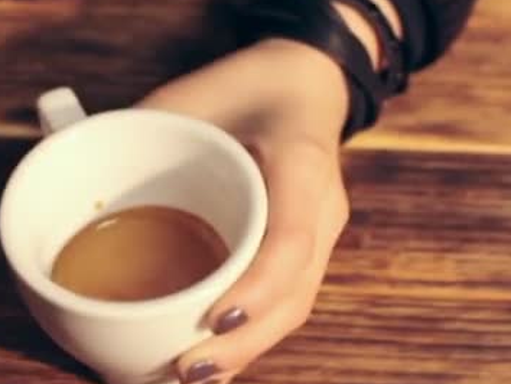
Query: For my lab report, what is the width of the cup rim? A rough figure will do.
Result: Approx. 8 centimetres.
Query: Distance between the black leather bracelet @ (321, 36) and the white ceramic cup @ (108, 186) please
A rough figure will do.
Result: Approx. 12 centimetres.
